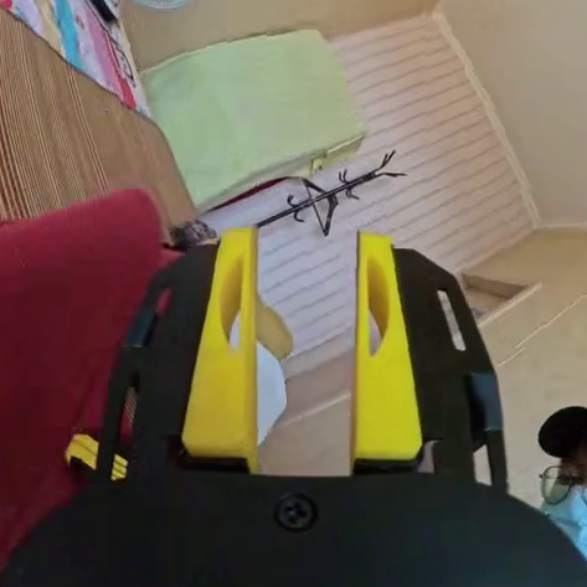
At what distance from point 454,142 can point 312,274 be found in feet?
5.999

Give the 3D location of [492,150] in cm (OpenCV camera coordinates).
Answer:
(193.0, -133.1, 284.9)

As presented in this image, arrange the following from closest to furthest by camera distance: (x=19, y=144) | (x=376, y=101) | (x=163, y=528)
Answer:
(x=163, y=528)
(x=19, y=144)
(x=376, y=101)

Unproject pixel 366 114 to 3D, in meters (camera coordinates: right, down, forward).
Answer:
(0.632, -1.533, 2.714)

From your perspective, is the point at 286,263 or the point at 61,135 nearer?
the point at 61,135

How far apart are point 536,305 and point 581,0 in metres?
1.938

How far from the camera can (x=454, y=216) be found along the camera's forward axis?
300.0 centimetres

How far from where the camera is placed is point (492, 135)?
9.220 ft

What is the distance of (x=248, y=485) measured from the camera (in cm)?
5.5

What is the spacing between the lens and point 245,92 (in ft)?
7.091

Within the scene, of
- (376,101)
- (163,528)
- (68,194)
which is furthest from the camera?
(376,101)

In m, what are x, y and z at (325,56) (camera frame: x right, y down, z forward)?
(0.238, -1.822, 2.294)

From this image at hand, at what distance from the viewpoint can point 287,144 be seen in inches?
90.28

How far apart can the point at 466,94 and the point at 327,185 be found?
1676 millimetres

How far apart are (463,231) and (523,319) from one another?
1485mm

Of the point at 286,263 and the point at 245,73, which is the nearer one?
the point at 245,73

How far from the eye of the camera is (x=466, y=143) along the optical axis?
2835mm

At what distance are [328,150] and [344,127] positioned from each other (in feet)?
0.726

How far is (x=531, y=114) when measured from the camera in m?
2.236

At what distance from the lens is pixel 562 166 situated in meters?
2.228

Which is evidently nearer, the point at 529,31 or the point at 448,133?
the point at 529,31

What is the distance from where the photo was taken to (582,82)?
1548 mm

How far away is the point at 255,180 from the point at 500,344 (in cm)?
192.3
